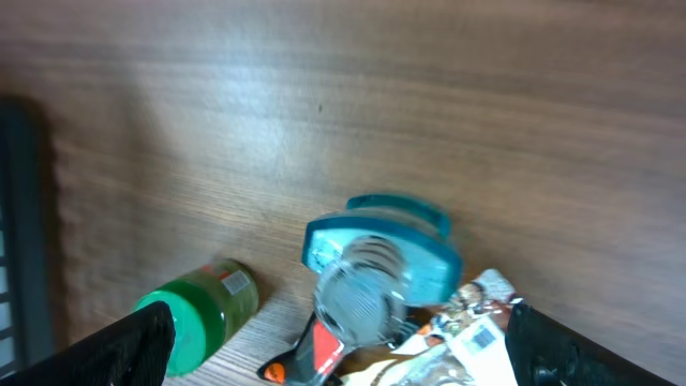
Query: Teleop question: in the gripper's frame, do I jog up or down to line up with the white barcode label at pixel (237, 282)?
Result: Down
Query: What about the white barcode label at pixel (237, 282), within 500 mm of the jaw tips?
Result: Yep
